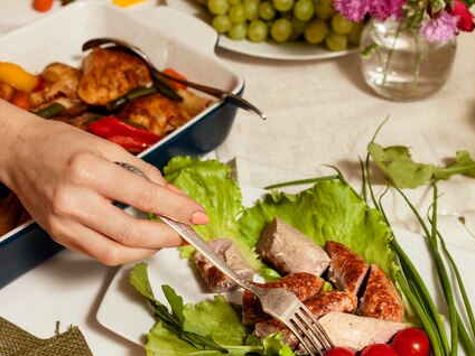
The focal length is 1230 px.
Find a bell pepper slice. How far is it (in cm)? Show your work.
Location: (120, 130)
Opposite edges: (87, 124), (161, 138)
Size in the image = √((161 − 87)² + (138 − 124)²) = 75 px
Real size ≈ 5.7 cm
Distance = focal length × real size ÷ size in the image = 1230 × 5.7 ÷ 75 = 93.5 cm
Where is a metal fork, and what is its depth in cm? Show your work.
Location: (266, 297)
Opposite edges: (115, 162), (328, 348)
Size in the image = √((328 − 115)² + (348 − 162)²) = 283 px
Real size ≈ 17.8 cm
Distance = focal length × real size ÷ size in the image = 1230 × 17.8 ÷ 283 = 77.4 cm
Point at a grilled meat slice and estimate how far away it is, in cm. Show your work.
Location: (315, 309)
Opposite edges: (257, 336), (353, 294)
Size in the image = √((353 − 257)² + (336 − 294)²) = 105 px
Real size ≈ 6.8 cm
Distance = focal length × real size ÷ size in the image = 1230 × 6.8 ÷ 105 = 79.7 cm
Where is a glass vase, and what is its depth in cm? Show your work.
Location: (403, 61)
Opposite edges: (360, 46), (448, 75)
Size in the image = √((448 − 360)² + (75 − 46)²) = 93 px
Real size ≈ 7.8 cm
Distance = focal length × real size ÷ size in the image = 1230 × 7.8 ÷ 93 = 103.2 cm
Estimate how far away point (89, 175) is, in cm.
74.6
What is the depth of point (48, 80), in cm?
100.0
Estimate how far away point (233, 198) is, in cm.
89.0
